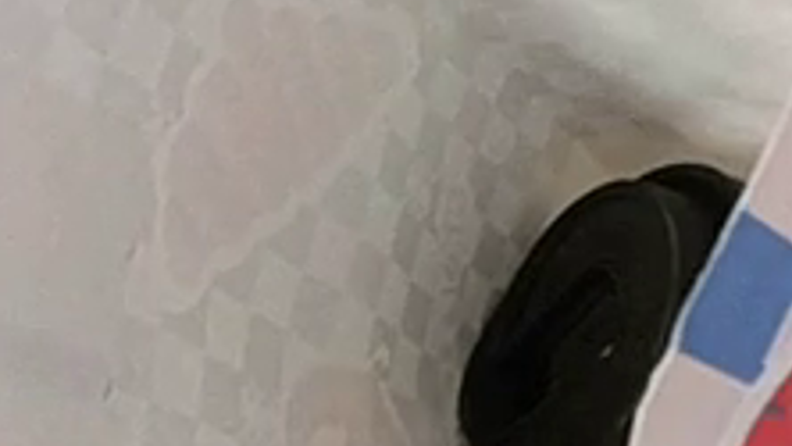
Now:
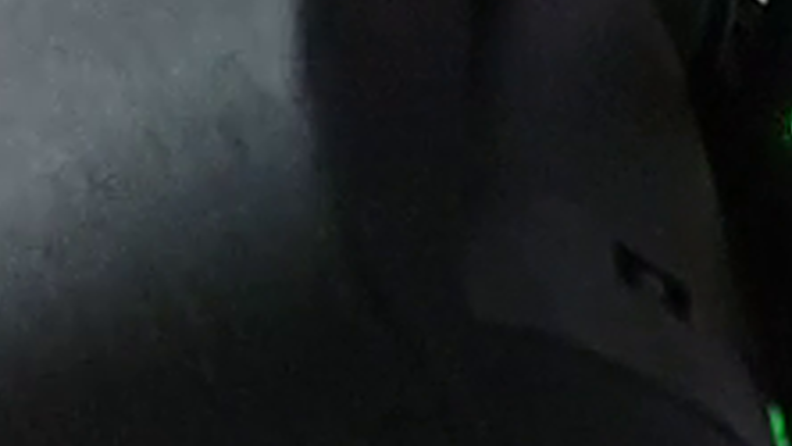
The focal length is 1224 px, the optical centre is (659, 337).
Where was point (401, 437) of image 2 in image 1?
moved
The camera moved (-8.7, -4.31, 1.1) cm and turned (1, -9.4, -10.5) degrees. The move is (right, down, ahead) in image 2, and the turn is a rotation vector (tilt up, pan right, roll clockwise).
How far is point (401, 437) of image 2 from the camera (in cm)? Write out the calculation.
Match in image 1: it moved, so can't triangulate
Depth ≈ 4.8 cm
